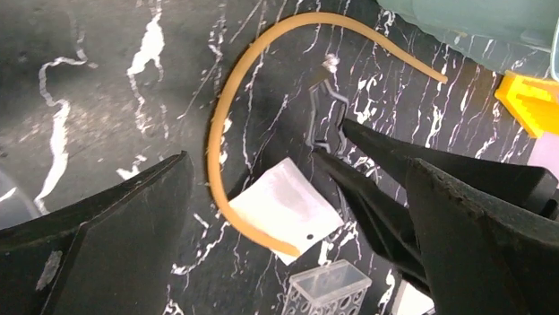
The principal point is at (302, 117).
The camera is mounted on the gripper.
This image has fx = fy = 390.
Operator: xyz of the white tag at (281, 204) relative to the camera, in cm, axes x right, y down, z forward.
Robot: (-1.5, 6.4, 29.0)
